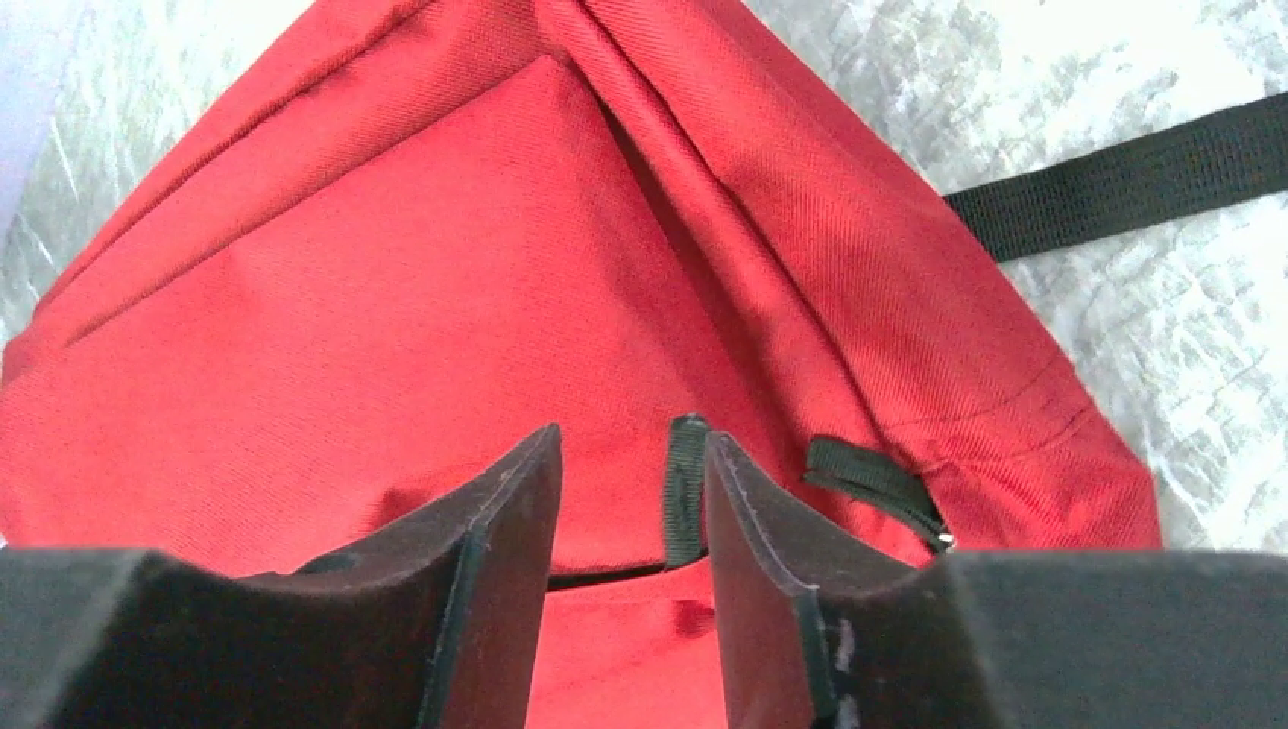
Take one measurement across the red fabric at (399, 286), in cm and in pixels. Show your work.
Actual span ≈ 30.7 cm
Endpoints: (54, 288), (1006, 283)
Span in the image = √((1006 - 54)² + (288 - 283)²) = 952 px
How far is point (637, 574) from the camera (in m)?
0.194
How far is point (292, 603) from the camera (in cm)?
4.2
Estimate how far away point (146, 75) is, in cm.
40.2
